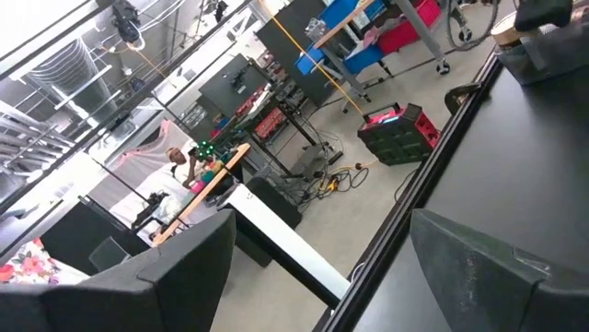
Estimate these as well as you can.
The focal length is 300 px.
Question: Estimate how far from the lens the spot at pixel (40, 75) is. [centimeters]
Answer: 324.0

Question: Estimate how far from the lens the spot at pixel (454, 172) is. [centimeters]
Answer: 51.7

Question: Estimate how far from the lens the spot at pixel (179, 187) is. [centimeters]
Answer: 318.9

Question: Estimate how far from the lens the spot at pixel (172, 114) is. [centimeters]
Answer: 385.8

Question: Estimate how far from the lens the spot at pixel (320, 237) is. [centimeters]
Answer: 238.5

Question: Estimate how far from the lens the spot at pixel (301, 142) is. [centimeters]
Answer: 419.8

